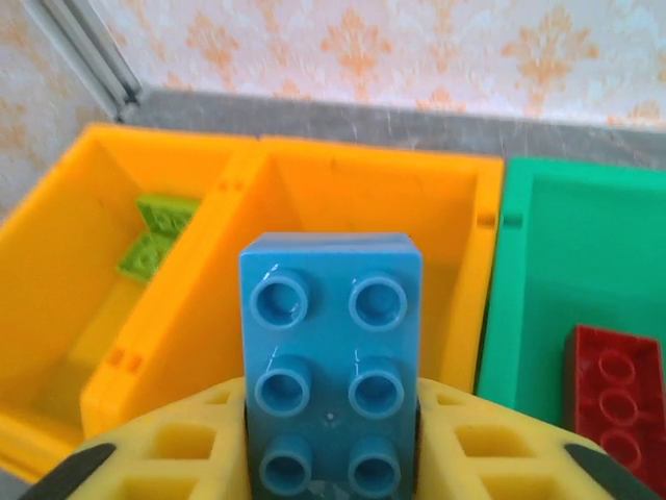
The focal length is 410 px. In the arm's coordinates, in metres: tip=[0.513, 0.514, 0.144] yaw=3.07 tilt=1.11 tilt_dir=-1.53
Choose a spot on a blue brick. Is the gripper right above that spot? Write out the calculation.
Blue brick: at (331, 366)
Going straight down, the gripper lands at: (338, 399)
Error right in the image ≈ 0.004 m
Error up in the image ≈ -0.002 m
Image right, in the arm's axes = (cos(yaw), sin(yaw)) = (cos(3.07), sin(3.07)) = (-0.997, 0.072)
Image up, in the arm's axes = (-sin(yaw), cos(yaw)) = (-0.072, -0.997)
Move = error right * image right + error up * image up = 0.004 * (-0.997, 0.072) + (-0.002) * (-0.072, -0.997) = (-0.004, 0.002) m
Goal = tip + move = (0.513, 0.514) + (-0.004, 0.002) = (0.509, 0.516) m
Distance to move = sqrt((-0.004)^2 + 0.002^2) = 0.004 m
Lined up (within 0.02 m)? 0.004 < 0.02, so yes
